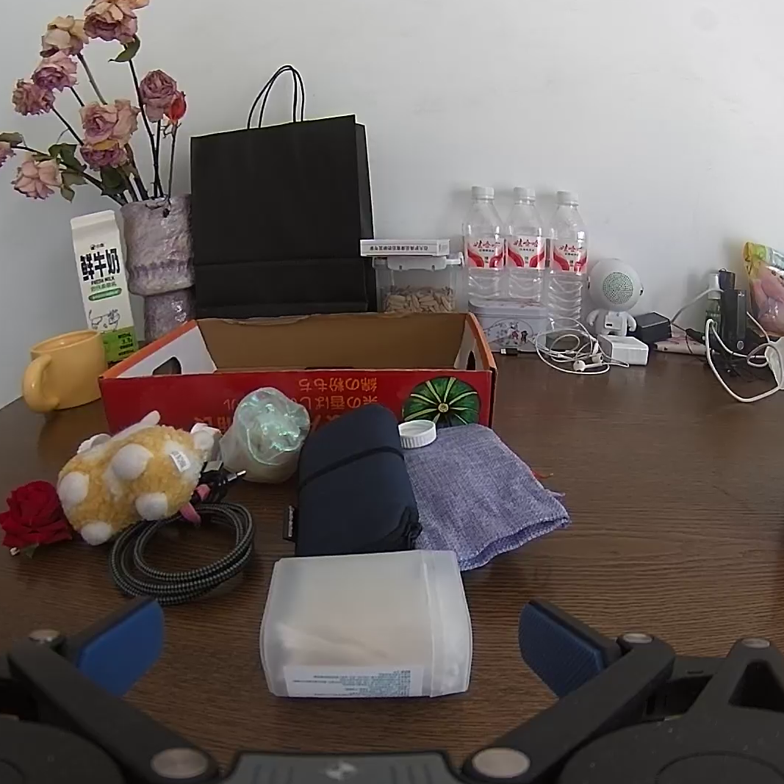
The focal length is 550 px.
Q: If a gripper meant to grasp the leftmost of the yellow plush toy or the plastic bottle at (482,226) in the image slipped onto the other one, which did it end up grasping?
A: the plastic bottle
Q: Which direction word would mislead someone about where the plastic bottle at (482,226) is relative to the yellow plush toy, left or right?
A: left
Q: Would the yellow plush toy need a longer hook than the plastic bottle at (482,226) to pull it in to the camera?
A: no
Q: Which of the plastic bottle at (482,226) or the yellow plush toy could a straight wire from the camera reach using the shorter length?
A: the yellow plush toy
